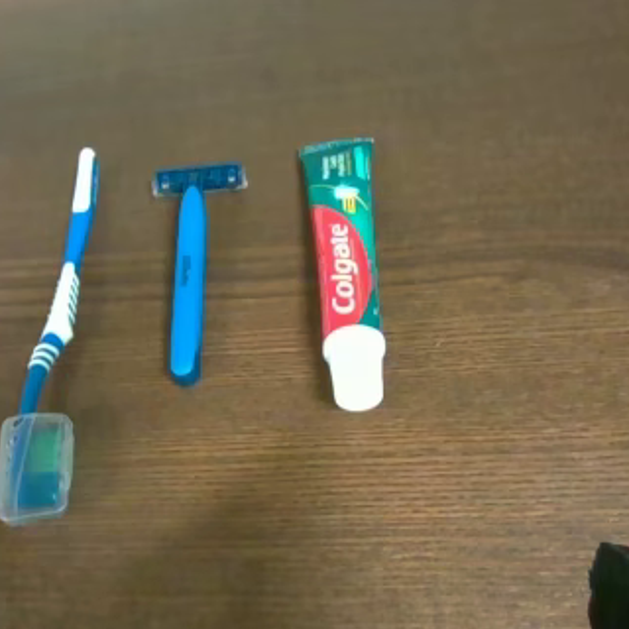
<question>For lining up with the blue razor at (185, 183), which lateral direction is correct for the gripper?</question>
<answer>left</answer>
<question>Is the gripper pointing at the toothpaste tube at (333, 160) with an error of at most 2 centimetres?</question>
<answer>Nope</answer>
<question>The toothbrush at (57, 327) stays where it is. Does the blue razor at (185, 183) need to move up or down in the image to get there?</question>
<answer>down</answer>
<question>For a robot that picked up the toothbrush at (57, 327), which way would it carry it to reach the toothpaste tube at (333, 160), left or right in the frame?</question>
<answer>right</answer>
